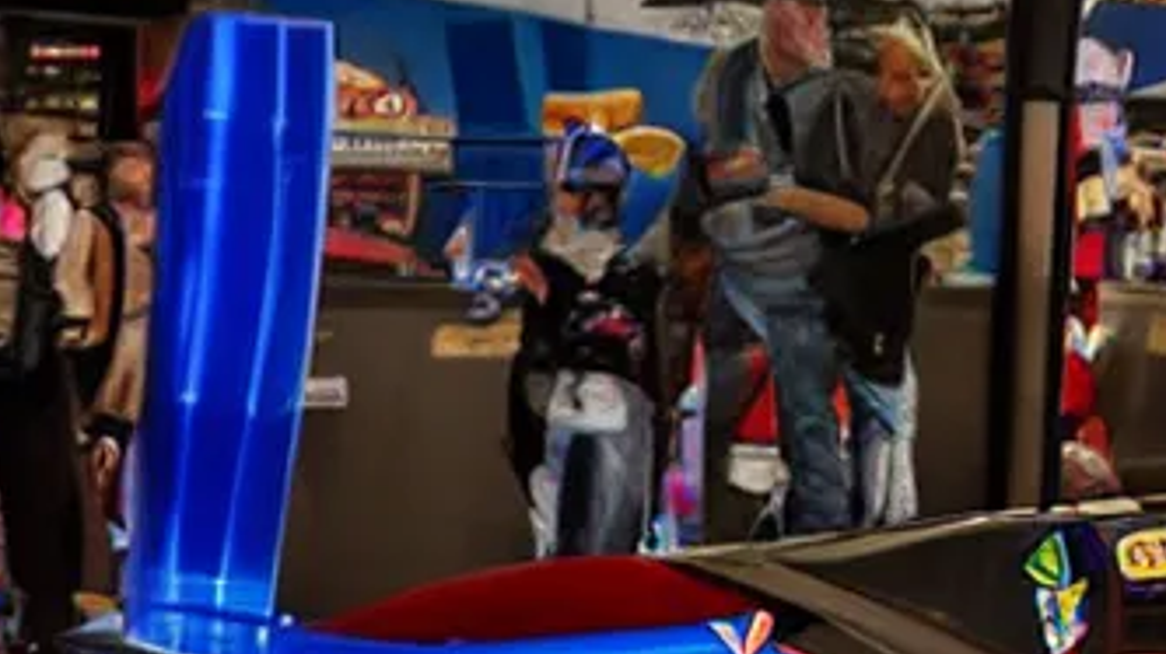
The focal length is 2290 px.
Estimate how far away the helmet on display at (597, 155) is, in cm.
600.0
